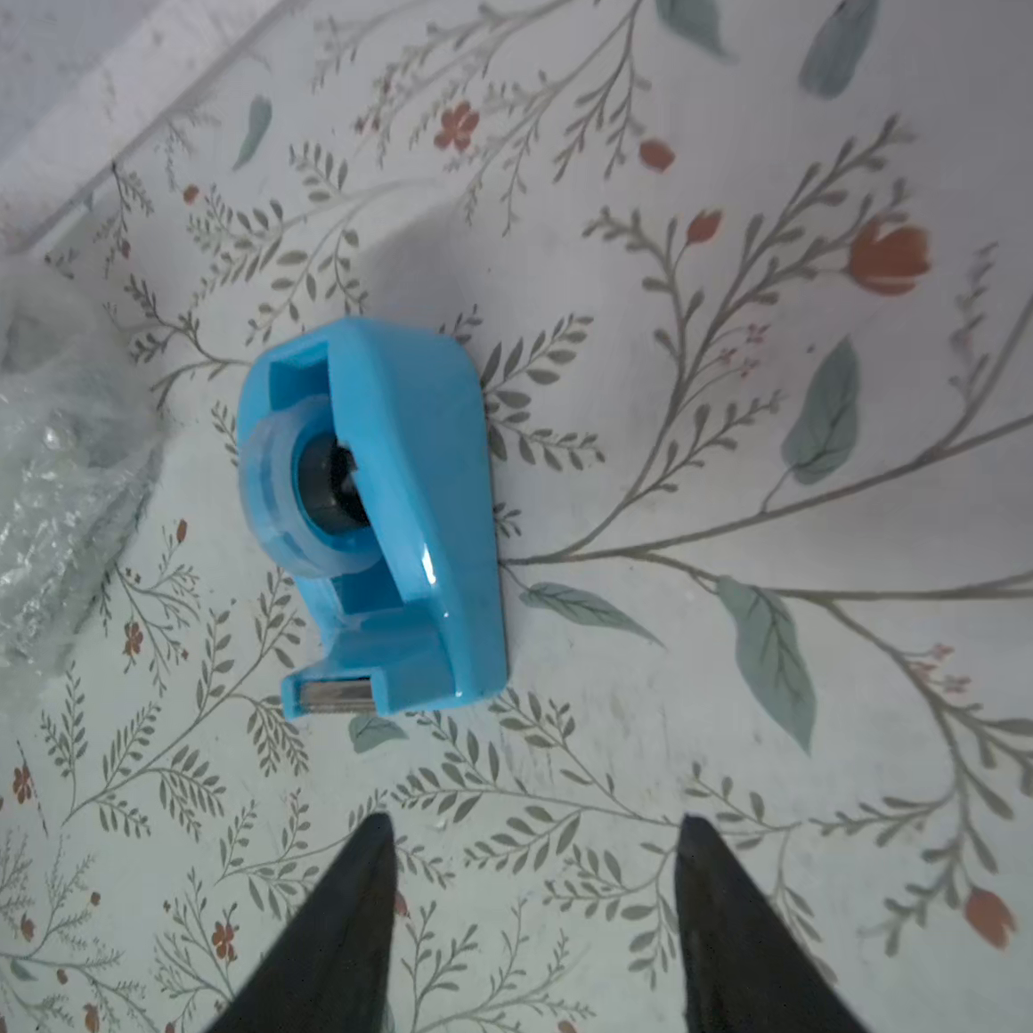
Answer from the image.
longest side of the blue tape dispenser seen at (366, 492) (centimetres)	9
the blue tape dispenser seen at (366, 492) width estimate (centimetres)	6
